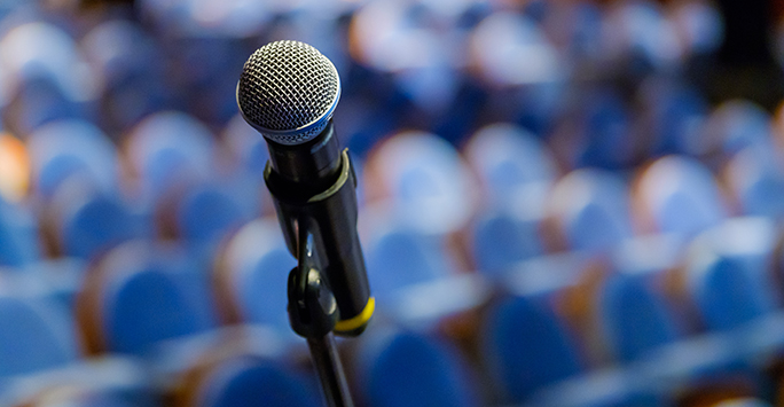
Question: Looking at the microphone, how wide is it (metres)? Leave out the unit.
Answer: 0.044

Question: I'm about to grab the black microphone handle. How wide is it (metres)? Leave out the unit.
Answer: 0.040

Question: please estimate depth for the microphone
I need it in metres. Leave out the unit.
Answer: 0.374

